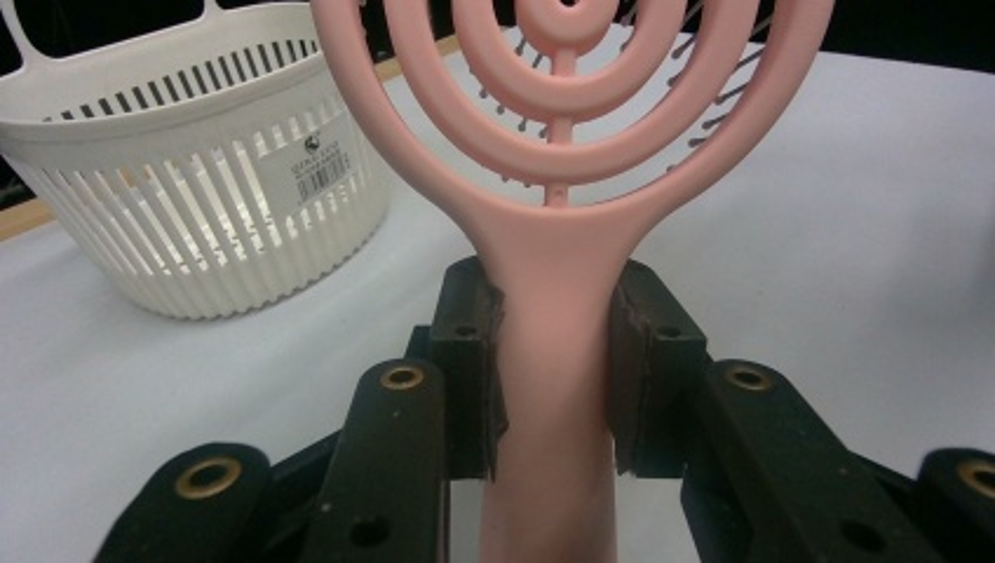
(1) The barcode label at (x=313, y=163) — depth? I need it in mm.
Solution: 222 millimetres
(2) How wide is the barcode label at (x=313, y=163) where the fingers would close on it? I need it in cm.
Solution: 2.7 centimetres
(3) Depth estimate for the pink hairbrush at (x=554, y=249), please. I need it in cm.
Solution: 8.3 centimetres
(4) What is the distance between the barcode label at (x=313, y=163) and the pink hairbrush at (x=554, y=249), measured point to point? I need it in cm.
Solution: 17.2 centimetres
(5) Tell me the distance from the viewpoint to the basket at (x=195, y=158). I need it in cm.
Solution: 19.0 centimetres
